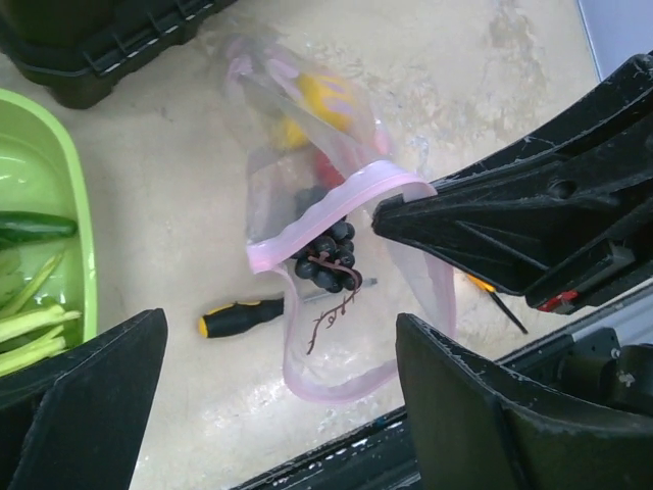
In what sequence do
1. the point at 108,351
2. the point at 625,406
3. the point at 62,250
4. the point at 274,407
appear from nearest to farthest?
the point at 108,351, the point at 62,250, the point at 274,407, the point at 625,406

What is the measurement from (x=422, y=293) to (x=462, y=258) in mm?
52

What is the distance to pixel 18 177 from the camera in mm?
367

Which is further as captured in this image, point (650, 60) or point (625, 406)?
point (625, 406)

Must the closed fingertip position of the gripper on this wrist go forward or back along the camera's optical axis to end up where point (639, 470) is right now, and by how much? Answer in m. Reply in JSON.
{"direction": "back", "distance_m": 0.099}

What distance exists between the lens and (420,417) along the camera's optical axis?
119 millimetres

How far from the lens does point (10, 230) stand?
33.5cm

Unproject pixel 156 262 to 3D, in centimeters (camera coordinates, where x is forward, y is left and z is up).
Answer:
(41.0, 16.2, -1.7)

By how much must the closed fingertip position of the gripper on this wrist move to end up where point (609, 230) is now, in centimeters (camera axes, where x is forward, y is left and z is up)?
(3.2, -12.7, 3.1)

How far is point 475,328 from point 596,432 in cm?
52.6

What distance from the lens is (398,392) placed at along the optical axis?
0.499 meters

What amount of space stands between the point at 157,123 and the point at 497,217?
34.6 centimetres

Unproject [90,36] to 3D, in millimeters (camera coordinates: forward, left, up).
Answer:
(287, 160, 141)

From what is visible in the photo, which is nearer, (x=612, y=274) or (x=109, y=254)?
(x=612, y=274)

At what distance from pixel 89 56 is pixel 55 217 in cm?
13.8

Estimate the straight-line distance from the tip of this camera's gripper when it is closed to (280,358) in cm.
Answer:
31.5

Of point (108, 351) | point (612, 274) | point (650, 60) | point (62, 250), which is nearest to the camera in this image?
point (108, 351)

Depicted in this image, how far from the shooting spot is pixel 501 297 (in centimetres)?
56.7

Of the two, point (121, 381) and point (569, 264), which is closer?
point (121, 381)

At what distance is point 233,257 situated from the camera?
1.442 feet

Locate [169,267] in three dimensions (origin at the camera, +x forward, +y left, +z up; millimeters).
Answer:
(414, 151, -22)

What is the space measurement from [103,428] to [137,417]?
2.2 centimetres

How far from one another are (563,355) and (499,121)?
316mm

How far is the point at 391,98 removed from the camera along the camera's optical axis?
1.747 ft

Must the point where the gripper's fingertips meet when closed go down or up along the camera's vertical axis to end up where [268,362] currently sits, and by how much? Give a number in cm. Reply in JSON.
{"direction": "down", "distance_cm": 9.4}

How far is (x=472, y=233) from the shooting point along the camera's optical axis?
0.204 meters

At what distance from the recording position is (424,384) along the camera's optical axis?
0.375ft
